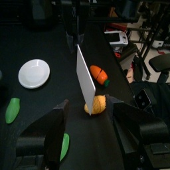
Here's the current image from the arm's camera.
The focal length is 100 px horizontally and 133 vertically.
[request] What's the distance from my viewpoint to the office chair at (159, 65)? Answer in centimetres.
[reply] 64.0 centimetres
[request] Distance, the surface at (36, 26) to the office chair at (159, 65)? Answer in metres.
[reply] 0.725 metres
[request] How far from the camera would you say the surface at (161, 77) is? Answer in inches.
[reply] 29.0 inches
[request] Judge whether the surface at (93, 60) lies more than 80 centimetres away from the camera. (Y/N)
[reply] N
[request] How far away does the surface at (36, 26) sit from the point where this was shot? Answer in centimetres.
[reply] 50.3 centimetres
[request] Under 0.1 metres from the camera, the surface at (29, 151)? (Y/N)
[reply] Y
